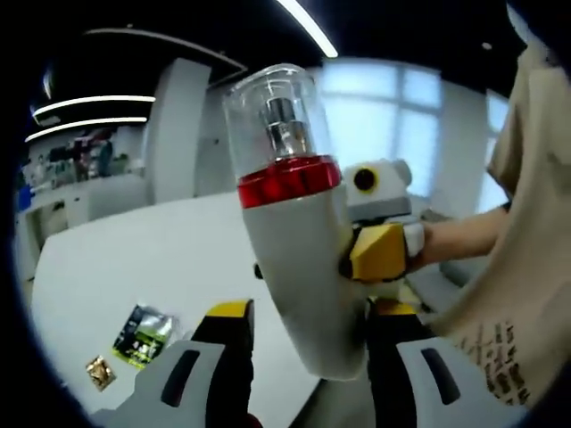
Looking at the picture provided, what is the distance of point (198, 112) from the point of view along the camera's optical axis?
2199mm

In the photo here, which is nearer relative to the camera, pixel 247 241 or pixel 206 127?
pixel 247 241

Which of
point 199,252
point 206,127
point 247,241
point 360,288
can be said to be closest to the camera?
point 360,288

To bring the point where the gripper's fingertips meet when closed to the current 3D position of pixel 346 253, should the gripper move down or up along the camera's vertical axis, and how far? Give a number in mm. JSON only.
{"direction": "up", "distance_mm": 36}

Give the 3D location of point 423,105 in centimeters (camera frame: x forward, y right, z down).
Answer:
(159.0, 139.7, -133.4)

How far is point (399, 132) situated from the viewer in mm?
1815

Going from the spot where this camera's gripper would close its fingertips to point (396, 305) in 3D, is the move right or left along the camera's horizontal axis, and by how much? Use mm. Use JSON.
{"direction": "right", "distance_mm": 56}

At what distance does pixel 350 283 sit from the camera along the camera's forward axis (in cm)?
8.0

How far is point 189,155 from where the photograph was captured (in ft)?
7.80

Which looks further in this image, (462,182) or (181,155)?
(181,155)

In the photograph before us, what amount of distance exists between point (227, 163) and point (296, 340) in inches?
125.26

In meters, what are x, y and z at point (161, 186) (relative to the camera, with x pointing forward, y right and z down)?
(2.081, -2.003, -0.463)

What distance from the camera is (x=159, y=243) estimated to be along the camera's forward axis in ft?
1.75

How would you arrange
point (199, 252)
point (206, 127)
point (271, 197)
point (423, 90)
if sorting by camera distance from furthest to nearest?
point (206, 127) > point (423, 90) > point (199, 252) > point (271, 197)

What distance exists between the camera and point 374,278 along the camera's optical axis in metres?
0.07

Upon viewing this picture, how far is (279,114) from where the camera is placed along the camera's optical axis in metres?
0.07

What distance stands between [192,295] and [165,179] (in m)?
2.55

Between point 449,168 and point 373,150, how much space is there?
3.124ft

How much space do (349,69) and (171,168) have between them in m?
2.77

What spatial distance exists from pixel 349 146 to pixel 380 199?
7.053 ft

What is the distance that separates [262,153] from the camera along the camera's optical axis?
2.81 inches

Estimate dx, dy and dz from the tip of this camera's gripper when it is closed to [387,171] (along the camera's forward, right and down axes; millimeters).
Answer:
(51, 88, -99)

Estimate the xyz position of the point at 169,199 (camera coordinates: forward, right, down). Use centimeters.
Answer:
(227.7, -196.9, -30.1)

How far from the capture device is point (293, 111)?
70 mm

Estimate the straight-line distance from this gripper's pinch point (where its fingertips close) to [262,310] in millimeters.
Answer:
311

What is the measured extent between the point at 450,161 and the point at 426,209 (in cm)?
64.3

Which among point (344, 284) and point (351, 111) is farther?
point (351, 111)
